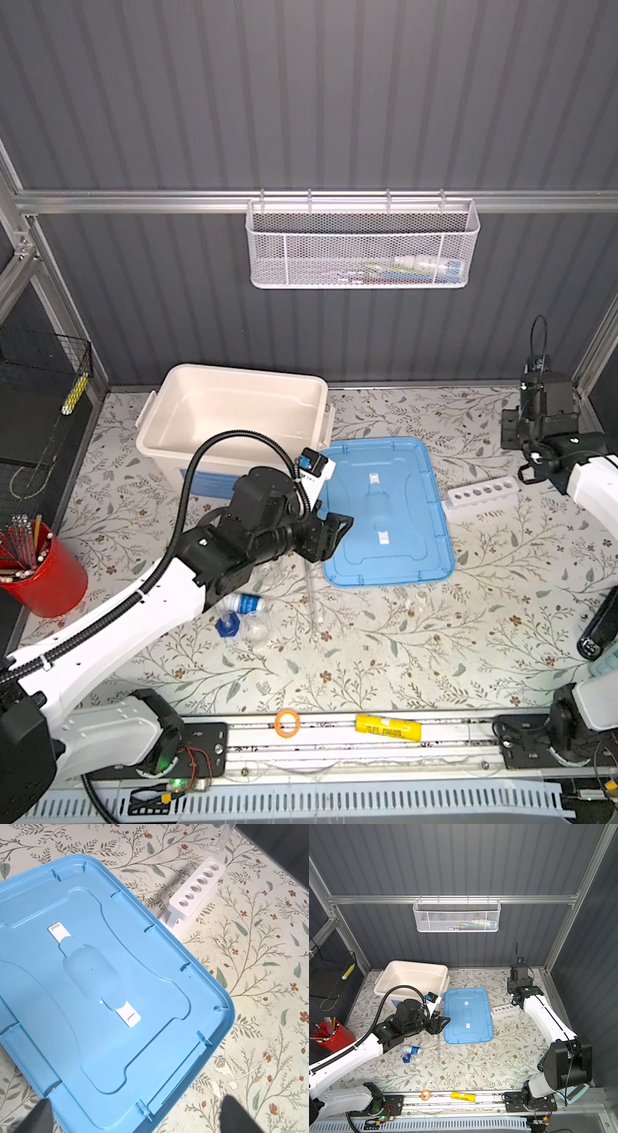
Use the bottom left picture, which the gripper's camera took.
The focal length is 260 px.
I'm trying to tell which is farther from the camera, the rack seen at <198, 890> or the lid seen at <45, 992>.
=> rack
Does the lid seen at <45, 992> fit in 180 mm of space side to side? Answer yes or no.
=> No
